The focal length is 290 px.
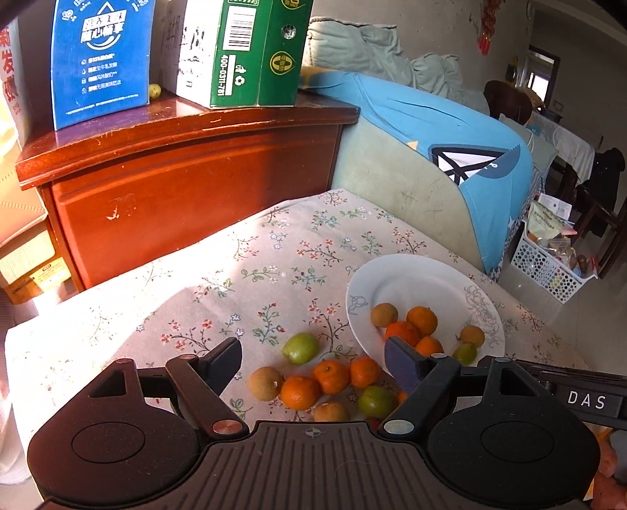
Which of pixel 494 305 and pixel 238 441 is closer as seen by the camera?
pixel 238 441

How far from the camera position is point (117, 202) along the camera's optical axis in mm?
258

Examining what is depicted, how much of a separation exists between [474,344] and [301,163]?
35.6cm

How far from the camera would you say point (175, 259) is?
33.2cm

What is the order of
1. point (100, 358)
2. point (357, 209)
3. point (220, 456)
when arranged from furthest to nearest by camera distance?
point (357, 209) → point (100, 358) → point (220, 456)

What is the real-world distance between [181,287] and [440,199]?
1.241 ft

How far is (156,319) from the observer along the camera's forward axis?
26.5 cm

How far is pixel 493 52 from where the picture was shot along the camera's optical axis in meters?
1.477

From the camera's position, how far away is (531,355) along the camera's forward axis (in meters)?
0.294

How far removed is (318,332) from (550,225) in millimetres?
1157

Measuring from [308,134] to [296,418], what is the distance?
38.0 centimetres

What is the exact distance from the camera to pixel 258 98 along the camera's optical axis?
292 millimetres

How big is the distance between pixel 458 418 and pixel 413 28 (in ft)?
4.596

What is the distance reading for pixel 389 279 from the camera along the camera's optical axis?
1.165 feet

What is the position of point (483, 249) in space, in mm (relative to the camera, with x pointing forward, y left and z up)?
(386, -253, 32)

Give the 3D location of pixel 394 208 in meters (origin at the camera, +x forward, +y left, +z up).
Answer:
(0.474, -0.134, 0.106)

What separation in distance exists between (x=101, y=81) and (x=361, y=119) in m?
0.405

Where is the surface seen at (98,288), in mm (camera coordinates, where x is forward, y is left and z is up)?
(276, 254, -20)

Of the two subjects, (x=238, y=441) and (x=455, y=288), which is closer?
(x=238, y=441)

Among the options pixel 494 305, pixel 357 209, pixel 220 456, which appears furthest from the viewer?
pixel 357 209

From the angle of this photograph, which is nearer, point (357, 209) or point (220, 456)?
point (220, 456)

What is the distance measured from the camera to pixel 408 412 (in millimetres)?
66

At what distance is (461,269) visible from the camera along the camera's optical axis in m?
0.393
